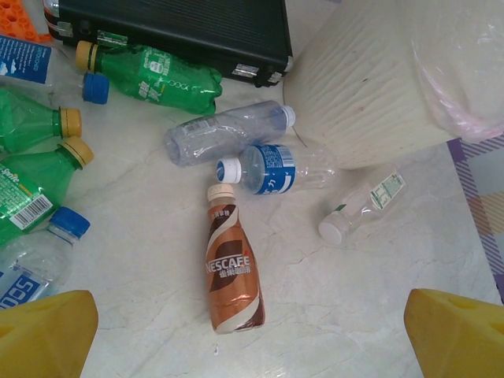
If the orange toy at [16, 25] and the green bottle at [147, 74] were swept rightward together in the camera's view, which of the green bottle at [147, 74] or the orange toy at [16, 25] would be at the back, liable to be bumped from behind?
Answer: the orange toy
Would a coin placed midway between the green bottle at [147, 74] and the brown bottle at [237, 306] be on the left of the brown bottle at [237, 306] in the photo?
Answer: yes
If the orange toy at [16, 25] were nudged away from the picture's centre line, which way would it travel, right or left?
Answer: left
